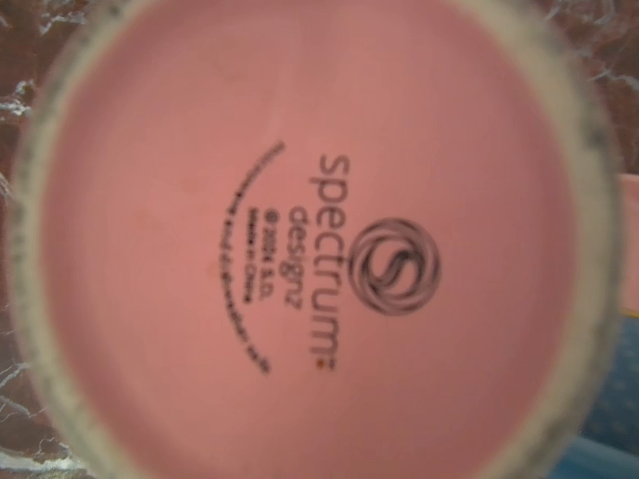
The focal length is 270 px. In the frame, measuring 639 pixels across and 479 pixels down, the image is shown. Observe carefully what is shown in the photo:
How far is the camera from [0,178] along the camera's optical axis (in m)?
0.138

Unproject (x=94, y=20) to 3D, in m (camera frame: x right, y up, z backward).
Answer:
(-0.130, 0.119, -0.143)

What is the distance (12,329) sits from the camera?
0.452 feet

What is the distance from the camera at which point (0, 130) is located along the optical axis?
0.138 metres

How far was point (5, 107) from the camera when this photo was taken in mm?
138

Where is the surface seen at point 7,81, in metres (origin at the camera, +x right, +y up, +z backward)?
(-0.182, 0.087, -0.138)

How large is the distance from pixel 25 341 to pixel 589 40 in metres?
0.354

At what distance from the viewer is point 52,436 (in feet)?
0.458

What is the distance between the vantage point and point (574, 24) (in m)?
0.165

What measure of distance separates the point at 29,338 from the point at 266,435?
0.485 feet

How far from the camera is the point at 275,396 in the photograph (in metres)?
0.151

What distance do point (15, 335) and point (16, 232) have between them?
57 mm

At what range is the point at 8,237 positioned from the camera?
0.138m

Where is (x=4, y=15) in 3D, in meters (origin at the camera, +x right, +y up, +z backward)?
(-0.184, 0.123, -0.138)

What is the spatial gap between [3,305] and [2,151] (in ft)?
0.279

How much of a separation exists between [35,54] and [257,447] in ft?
0.811

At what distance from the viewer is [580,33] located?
16.5 centimetres
